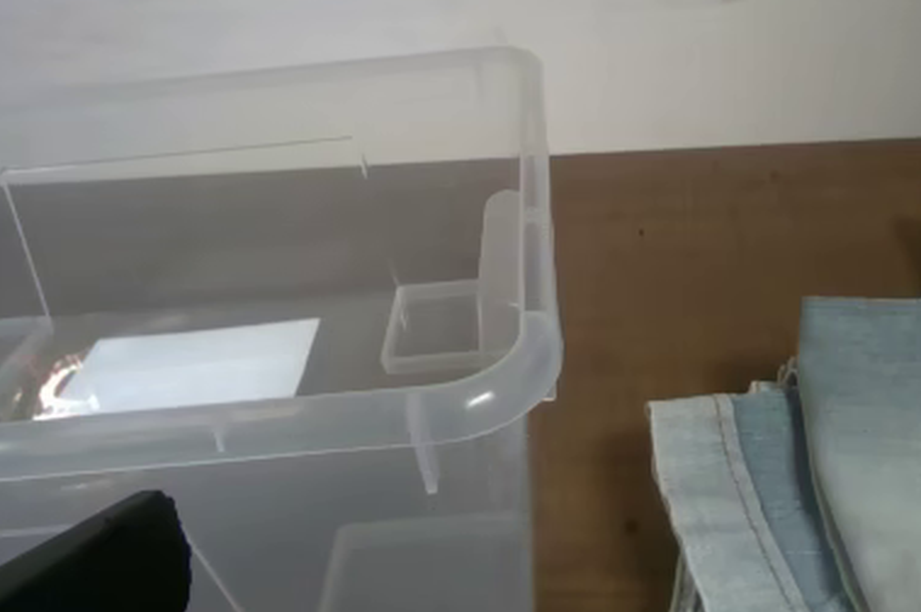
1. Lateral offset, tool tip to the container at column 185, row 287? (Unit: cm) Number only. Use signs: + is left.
+22.3
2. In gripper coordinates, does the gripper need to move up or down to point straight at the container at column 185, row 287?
down
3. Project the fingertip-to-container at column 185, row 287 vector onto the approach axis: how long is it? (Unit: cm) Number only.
33.9
